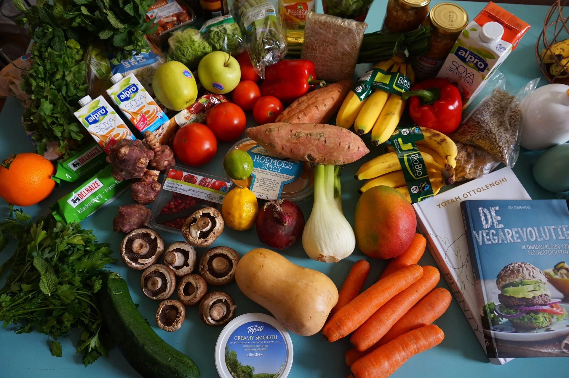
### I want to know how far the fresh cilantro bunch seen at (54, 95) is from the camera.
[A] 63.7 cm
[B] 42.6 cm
A

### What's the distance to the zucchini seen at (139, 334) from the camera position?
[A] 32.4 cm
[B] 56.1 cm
B

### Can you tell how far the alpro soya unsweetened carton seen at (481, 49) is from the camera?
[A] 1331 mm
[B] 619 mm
B

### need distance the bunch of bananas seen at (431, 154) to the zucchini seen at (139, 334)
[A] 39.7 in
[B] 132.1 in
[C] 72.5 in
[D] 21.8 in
D

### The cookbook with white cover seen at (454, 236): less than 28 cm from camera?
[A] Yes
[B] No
B

